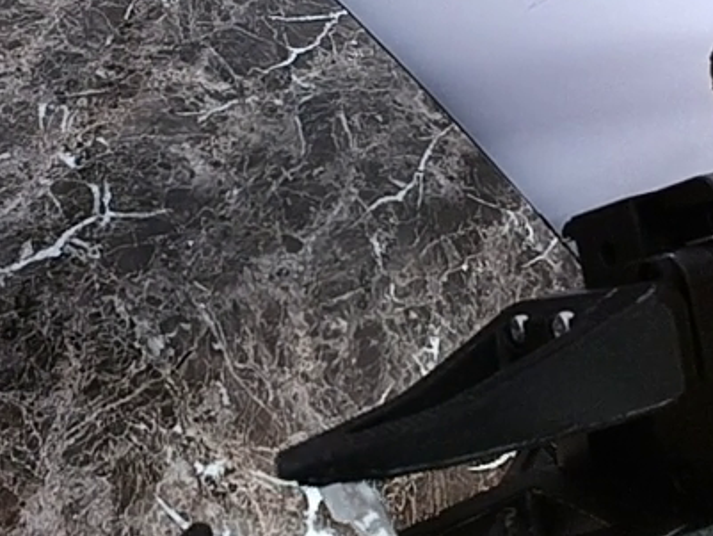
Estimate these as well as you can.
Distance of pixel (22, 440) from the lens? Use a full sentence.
The range from the camera to pixel (22, 440) is 0.278 m.

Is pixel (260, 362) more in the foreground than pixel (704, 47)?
yes

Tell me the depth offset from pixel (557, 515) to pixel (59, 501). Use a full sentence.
The camera's distance to pixel (59, 501) is greater than its distance to pixel (557, 515) by 0.144 m.

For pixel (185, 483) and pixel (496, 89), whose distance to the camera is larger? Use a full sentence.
From the camera's viewpoint, the farther of pixel (185, 483) and pixel (496, 89) is pixel (496, 89).

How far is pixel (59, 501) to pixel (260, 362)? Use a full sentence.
distance from pixel (59, 501) to pixel (260, 362) is roughly 0.154 m

